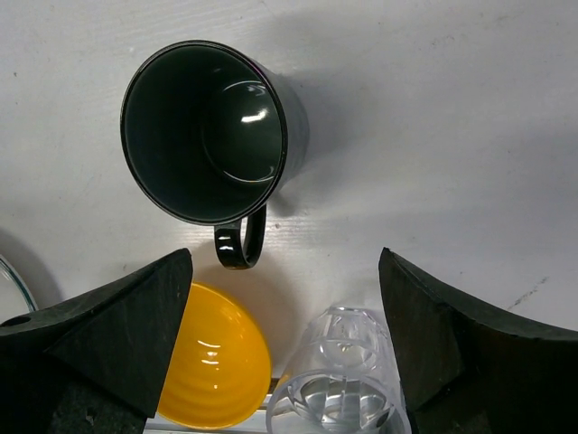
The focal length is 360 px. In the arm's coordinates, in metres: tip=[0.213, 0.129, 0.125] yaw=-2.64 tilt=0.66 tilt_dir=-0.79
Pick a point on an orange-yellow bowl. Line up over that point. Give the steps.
Orange-yellow bowl: pixel (218, 380)
Going straight down, the gripper lands at: (325, 201)
Offset right in the image ≈ -0.084 m
Offset up in the image ≈ -0.149 m
Image right, in the arm's axes = (cos(yaw), sin(yaw)) = (cos(-2.64), sin(-2.64)) = (-0.877, -0.481)
Image up, in the arm's axes = (-sin(yaw), cos(yaw)) = (0.481, -0.877)
Move = offset right * image right + offset up * image up = -0.084 * (-0.877, -0.481) + (-0.149) * (0.481, -0.877) = (0.002, 0.171) m
New position = tip + move = (0.213, 0.129) + (0.002, 0.171) = (0.215, 0.300) m
Distance to move = sqrt(0.002^2 + 0.171^2) = 0.171 m
Lined up already (within 0.02 m)? 0.171 >= 0.02, so no
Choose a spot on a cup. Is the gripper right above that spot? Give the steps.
Cup: pixel (215, 127)
Going straight down, the gripper lands at: (325, 201)
Offset right in the image ≈ -0.080 m
Offset up in the image ≈ 0.054 m
Image right, in the arm's axes = (cos(yaw), sin(yaw)) = (cos(-2.64), sin(-2.64)) = (-0.877, -0.481)
Image up, in the arm's axes = (-sin(yaw), cos(yaw)) = (0.481, -0.877)
Move = offset right * image right + offset up * image up = -0.080 * (-0.877, -0.481) + 0.054 * (0.481, -0.877) = (0.096, -0.009) m
New position = tip + move = (0.213, 0.129) + (0.096, -0.009) = (0.309, 0.120) m
Distance to move = sqrt(0.096^2 + (-0.009)^2) = 0.096 m
Lined up (within 0.02 m)? 0.096 >= 0.02, so no
